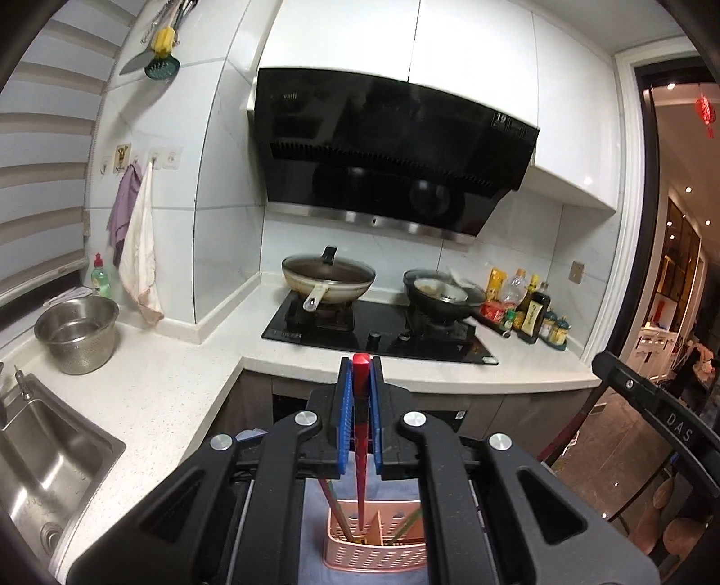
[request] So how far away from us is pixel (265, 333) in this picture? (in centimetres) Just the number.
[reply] 78.3
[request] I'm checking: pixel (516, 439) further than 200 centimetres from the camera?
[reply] No.
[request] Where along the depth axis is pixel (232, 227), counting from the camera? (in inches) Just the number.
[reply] 31.8
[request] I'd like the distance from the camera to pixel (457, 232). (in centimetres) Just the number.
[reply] 109.3
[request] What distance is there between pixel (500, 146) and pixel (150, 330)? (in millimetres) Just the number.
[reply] 1199
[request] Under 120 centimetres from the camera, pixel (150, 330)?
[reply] Yes.
